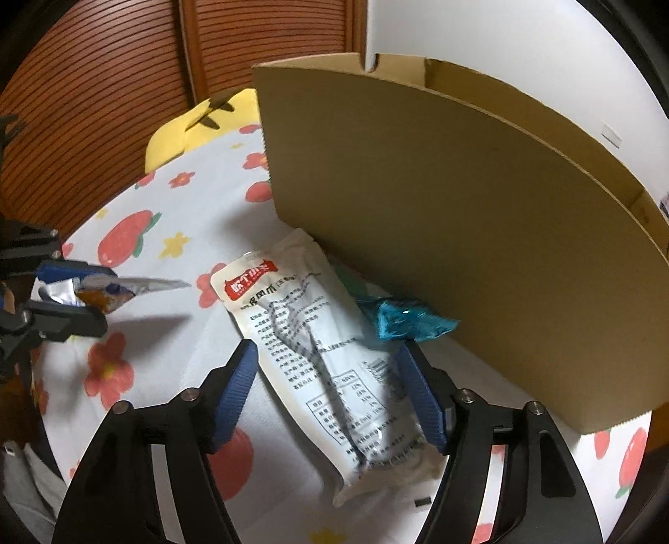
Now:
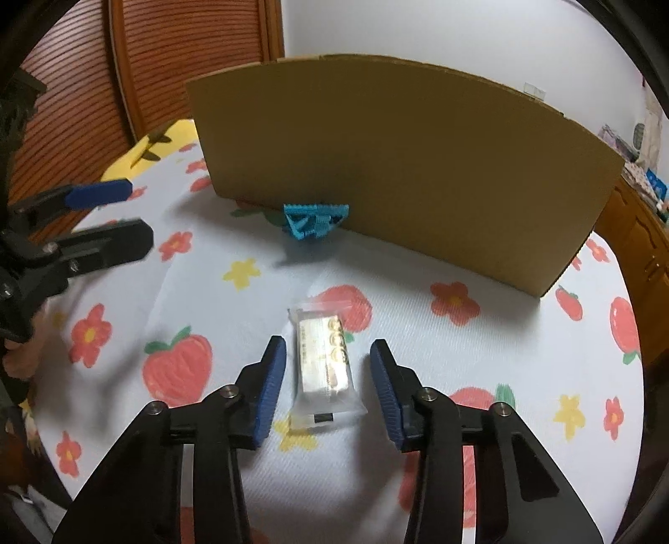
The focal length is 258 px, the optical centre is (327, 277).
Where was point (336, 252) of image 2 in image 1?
hidden
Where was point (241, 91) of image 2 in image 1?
[338, 107]
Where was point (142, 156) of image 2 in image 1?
[200, 120]
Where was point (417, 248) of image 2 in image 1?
[501, 368]
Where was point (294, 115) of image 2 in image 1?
[420, 180]
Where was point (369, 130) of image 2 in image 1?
[522, 252]
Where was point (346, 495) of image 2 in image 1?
out of view
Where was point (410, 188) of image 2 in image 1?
[529, 326]
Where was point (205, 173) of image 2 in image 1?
[266, 176]
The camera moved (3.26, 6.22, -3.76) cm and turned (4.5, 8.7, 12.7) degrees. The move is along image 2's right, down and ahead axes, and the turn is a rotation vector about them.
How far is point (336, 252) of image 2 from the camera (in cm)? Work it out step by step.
Same point in image 1: hidden, so can't triangulate
Estimated depth ≈ 17.5 cm
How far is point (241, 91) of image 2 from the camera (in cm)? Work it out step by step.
Same point in image 1: (338, 107)
Lens distortion: too large to triangulate
Estimated depth ≈ 12.9 cm
